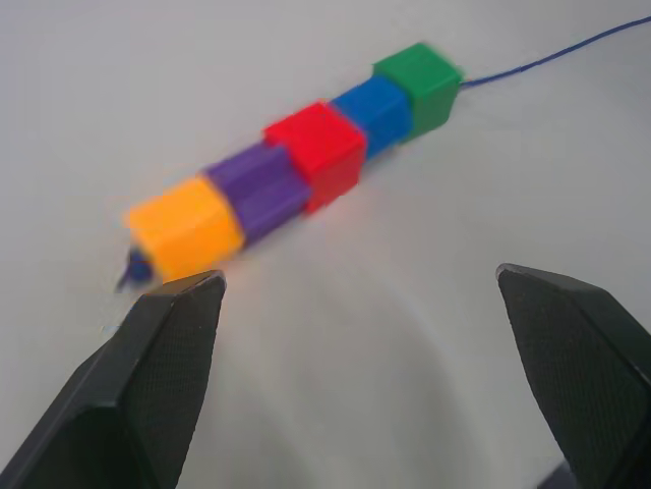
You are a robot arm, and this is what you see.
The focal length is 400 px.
measured distance the point at [567, 56] to the point at [357, 364] (m): 0.233
the point at [354, 435] depth value (m): 0.139
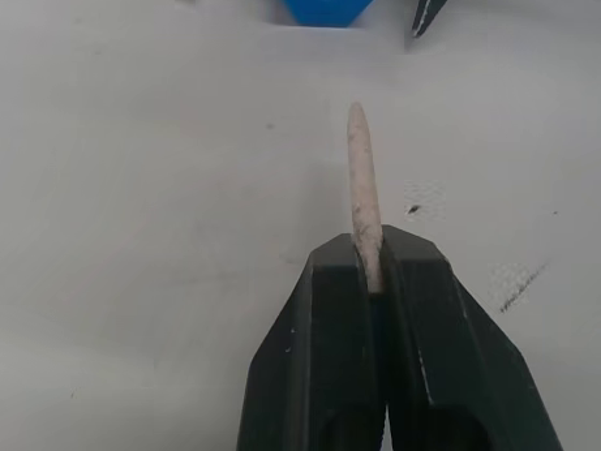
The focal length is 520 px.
measured distance the point at [600, 326] to the point at [262, 253] (m): 0.081
the point at [420, 97] depth value (m): 0.148
